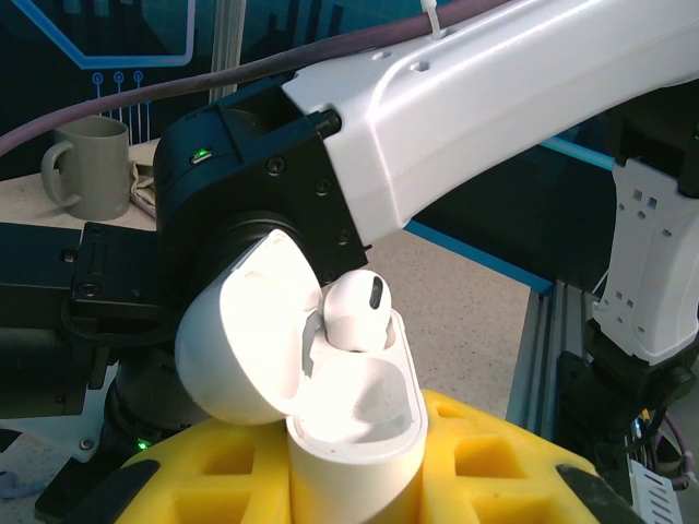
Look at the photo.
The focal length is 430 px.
| depth to the white plastic earbud at column 355, row 312 | 9 cm. |
| lens-to-white plastic charging case at column 355, row 437 distance | 6 cm. |
| depth reading for point column 295, row 33 | 77 cm. |
| point column 386, row 153 distance from lens | 13 cm. |
| point column 255, row 132 range from camera | 14 cm. |
